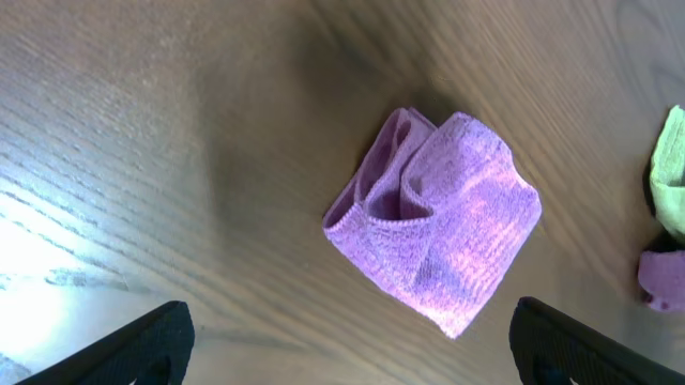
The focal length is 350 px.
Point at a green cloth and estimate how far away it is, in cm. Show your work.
Pixel: (667, 176)
Opposite edges: (667, 119), (667, 230)
Apparent span = 230 − 119 = 111 px
Actual span ≈ 13.8 cm
Depth = focal length × actual span ÷ apparent span = 350 × 13.8 ÷ 111 = 43.5 cm
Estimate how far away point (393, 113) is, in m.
0.242
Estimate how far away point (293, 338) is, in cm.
23.2
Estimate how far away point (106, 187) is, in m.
0.176
